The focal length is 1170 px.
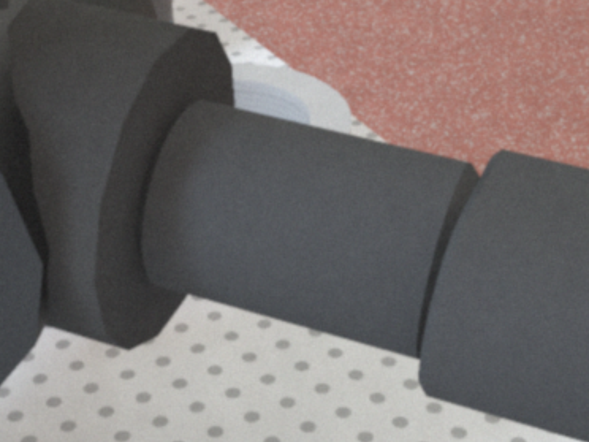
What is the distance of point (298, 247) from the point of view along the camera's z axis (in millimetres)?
242

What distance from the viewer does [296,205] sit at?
24.3cm

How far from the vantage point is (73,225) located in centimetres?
24.0

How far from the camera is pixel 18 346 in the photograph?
25.3cm

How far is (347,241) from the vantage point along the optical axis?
0.785 ft

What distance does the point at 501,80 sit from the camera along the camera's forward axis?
2.07 m

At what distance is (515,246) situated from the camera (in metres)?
0.23

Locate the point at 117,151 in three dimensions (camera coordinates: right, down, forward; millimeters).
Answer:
(-36, -14, 238)

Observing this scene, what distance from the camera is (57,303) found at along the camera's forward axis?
0.25m

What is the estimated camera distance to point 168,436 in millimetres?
390
